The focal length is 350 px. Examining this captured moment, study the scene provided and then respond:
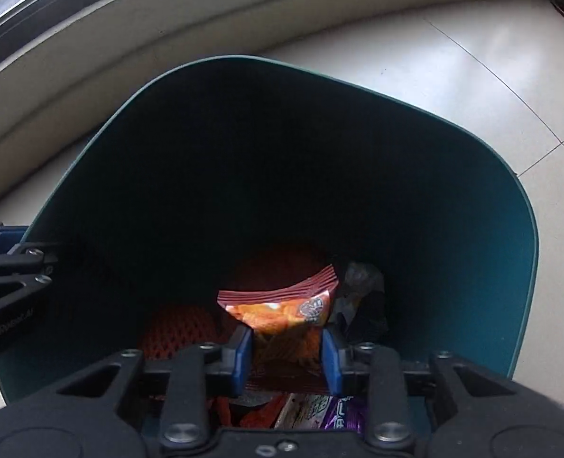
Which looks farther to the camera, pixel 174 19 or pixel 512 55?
pixel 512 55

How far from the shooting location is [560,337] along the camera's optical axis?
1.413 feet

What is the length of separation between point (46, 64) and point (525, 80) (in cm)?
107.9

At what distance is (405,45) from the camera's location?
740 millimetres

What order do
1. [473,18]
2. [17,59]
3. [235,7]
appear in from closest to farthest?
[17,59]
[235,7]
[473,18]

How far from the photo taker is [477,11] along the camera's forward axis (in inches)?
34.05

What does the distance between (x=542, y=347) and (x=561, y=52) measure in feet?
3.394

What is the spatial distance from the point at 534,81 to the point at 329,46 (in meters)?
0.568

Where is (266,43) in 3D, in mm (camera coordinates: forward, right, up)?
(720, -36, 413)

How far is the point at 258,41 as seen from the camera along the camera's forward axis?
699 millimetres

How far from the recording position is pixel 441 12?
2.764 ft

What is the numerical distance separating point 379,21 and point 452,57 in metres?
0.206

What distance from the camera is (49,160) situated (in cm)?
63.8

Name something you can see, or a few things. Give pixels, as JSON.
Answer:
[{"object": "orange snack bag", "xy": [282, 305]}, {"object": "teal bin", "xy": [510, 229]}]

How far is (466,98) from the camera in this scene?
2.182 feet

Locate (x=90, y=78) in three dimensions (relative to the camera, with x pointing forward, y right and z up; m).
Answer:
(0.558, -0.354, 0.287)

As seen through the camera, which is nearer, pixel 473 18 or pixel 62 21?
pixel 62 21

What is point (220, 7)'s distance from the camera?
59.0cm
